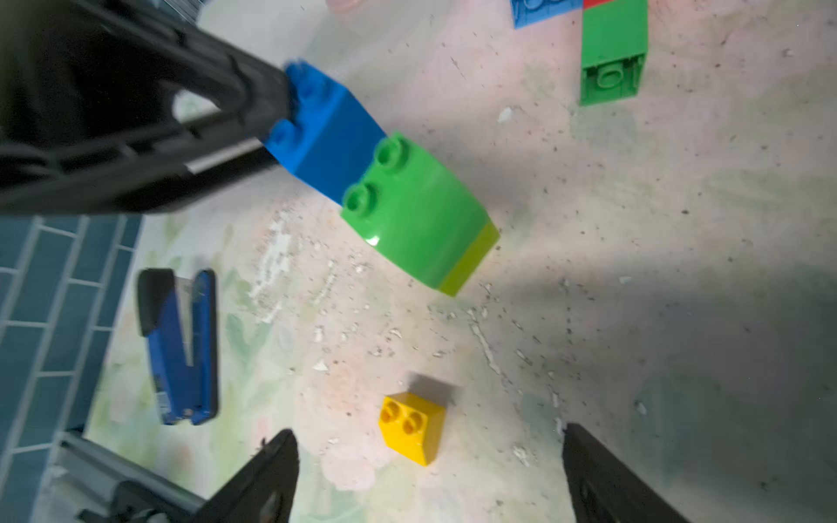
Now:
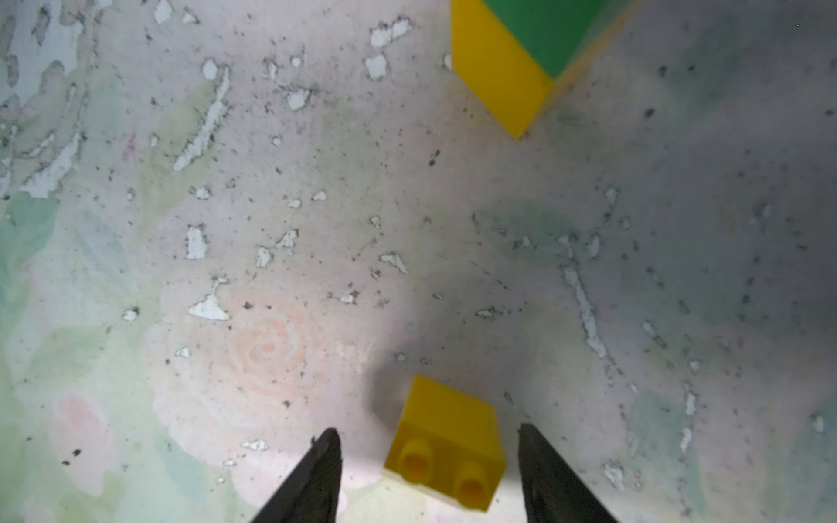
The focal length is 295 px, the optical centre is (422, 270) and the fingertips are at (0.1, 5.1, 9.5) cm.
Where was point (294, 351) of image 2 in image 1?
[353, 384]
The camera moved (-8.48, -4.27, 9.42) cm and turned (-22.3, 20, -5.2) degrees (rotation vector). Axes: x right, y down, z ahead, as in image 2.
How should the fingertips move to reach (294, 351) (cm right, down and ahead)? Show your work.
Same point in image 1: (353, 384)
Lens distortion: small, but non-square pixels can throw off triangulation
Depth by eye ≈ 11.4 cm
Right of the camera ≈ -5.0 cm
Down from the camera ≈ 2.9 cm
Offset = (right, down, depth) − fingertips = (-5.0, 2.9, 11.4) − (0.1, 5.1, 9.5) = (-5.1, -2.2, 1.9) cm
Is that point where the fingertips would close? no
